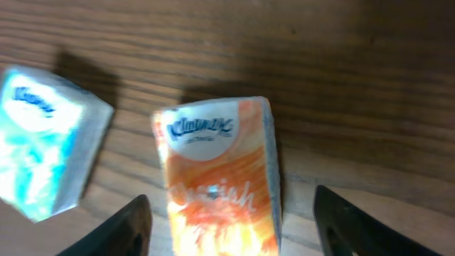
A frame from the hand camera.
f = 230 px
[request] Is a left pan the correct fix for the teal wipes pack at pixel <55, 116> being off-centre?
[reply] Yes.
[request] Would sliding the teal wipes pack at pixel <55, 116> rightward in the image start closing the horizontal gap to the orange plastic-wrapped packet at pixel <214, 132>?
[reply] Yes.
